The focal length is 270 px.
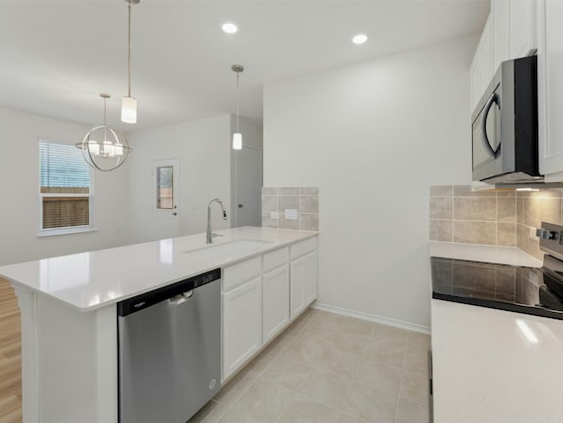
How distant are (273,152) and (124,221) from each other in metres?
4.51

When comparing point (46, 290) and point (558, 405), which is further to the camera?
point (46, 290)

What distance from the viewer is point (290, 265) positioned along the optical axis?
245 cm

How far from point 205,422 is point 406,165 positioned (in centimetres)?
251

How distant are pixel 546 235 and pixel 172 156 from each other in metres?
5.47

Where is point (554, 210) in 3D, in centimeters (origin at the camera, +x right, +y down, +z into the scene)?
(157, -1, 153)

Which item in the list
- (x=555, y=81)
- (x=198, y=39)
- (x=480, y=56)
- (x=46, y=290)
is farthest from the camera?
(x=198, y=39)

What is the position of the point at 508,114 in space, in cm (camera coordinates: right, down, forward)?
(79, -34, 93)

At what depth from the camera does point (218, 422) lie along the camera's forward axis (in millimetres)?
1520

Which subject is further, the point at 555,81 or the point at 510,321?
the point at 510,321

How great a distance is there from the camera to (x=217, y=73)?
10.3ft

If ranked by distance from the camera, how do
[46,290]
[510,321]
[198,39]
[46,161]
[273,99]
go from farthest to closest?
[46,161] > [273,99] > [198,39] > [46,290] > [510,321]

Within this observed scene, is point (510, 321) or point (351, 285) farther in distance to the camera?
point (351, 285)

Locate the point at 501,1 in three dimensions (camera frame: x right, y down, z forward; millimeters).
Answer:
(1129, -1078, 1375)

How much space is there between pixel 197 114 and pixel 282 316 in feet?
12.7

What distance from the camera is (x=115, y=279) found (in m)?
1.28

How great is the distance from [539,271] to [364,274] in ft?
4.78

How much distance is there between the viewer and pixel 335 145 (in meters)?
2.88

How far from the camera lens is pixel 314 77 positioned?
3005 mm

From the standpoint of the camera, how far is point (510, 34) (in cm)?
123

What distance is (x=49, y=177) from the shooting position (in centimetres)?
489

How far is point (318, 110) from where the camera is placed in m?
2.97

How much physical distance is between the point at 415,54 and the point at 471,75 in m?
0.59
